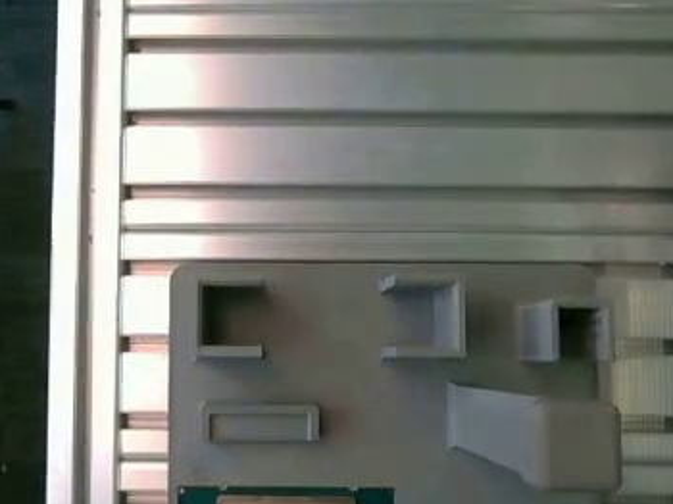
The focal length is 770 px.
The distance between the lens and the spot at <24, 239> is 1.20 m.
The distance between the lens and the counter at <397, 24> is 0.42 m.
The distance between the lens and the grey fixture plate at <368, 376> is 0.39 m.
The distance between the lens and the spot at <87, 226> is 0.39 m.
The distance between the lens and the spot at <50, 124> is 1.22 m.
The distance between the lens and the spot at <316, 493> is 0.17 m.
